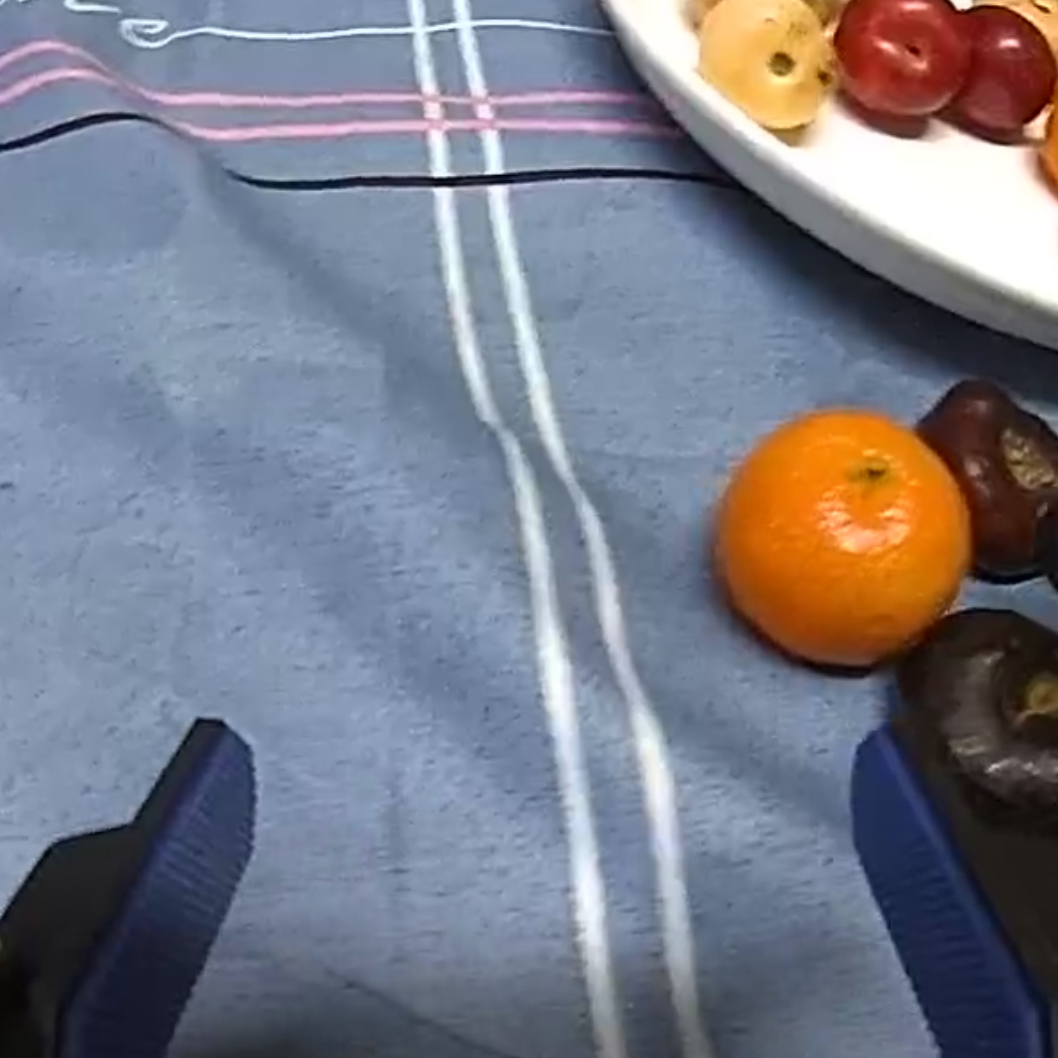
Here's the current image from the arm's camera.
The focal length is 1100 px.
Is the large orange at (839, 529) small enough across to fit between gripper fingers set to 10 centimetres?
Yep
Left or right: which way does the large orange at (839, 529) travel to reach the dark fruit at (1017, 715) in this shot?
Right
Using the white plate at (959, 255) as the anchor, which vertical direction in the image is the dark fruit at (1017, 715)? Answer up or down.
Down
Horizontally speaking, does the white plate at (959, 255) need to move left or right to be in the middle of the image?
Left
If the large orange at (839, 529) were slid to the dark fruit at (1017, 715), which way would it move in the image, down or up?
Down
